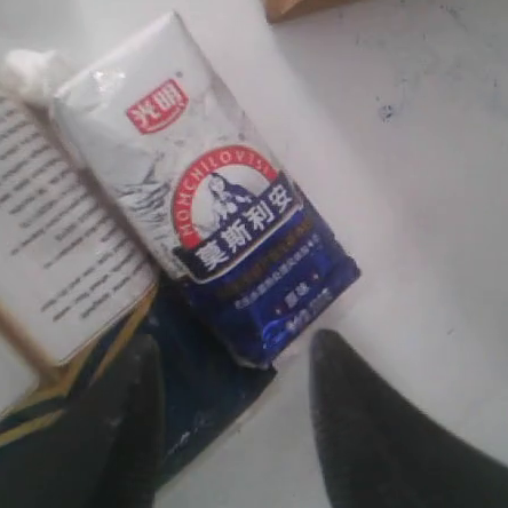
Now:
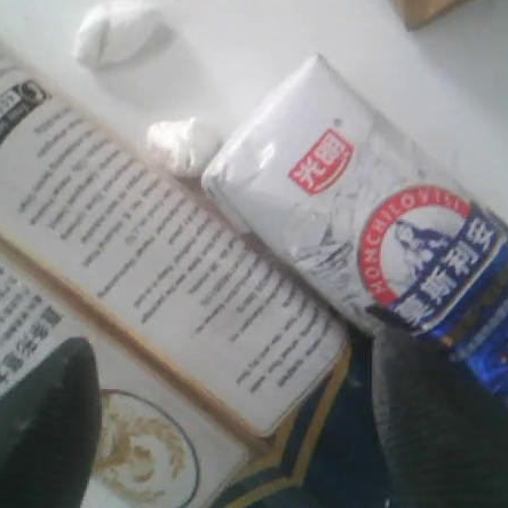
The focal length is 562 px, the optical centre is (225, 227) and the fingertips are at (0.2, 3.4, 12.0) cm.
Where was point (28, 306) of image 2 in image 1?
out of view
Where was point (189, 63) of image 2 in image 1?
[65, 1]
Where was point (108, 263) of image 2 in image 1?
out of view
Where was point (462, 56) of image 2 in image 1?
[310, 57]
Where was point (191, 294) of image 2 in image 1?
[13, 215]
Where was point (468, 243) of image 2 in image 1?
[268, 203]
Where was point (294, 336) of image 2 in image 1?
[106, 271]
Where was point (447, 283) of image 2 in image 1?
[244, 235]
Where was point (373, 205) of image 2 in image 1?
[195, 155]
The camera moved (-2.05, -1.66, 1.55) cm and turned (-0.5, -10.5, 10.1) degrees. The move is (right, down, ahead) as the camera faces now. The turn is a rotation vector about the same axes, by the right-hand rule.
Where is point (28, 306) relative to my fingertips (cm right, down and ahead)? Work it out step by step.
Match in image 1: out of view, so can't triangulate
Estimated depth ≈ 15.5 cm
Right of the camera = (x - centre x) × depth / focal length = (28 - 225) × 15.5 / 562 = -5.4 cm
Down from the camera = (y - centre y) × depth / focal length = (306 - 227) × 15.5 / 562 = 2.2 cm
Offset = (right, down, depth) - fingertips = (-5.4, 2.2, 15.5) - (0.2, 3.4, 12.0) = (-5.6, -1.2, 3.5) cm
Between the fingers? no
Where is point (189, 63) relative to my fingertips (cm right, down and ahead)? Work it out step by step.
Match in image 1: (65, 1)
Lens distortion: small
Corrected for the turn = (65, 1) rotated by (0.5, 10.5, -10.1) degrees = (135, 26)
Shift in x = 135 - 189 = -54 px
Pixels from centre = 135 - 225 = -90 px
Depth = (focal length × move right - pixels from centre × move ahead) / shift = (562 × (-2.05) - (-90) × 1.55) / (-54) = (-1152.1 - (-139.5)) / (-54) = -1012.6 / (-54) = 18.8 cm
Right of the camera = (x - centre x) × depth / focal length = (189 - 225) × 18.8 / 562 = -1.2 cm
Down from the camera = (y - centre y) × depth / focal length = (63 - 227) × 18.8 / 562 = -5.5 cm
Offset = (right, down, depth) - fingertips = (-1.2, -5.5, 18.8) - (0.2, 3.4, 12.0) = (-1.4, -8.9, 6.8) cm
Between the fingers? no
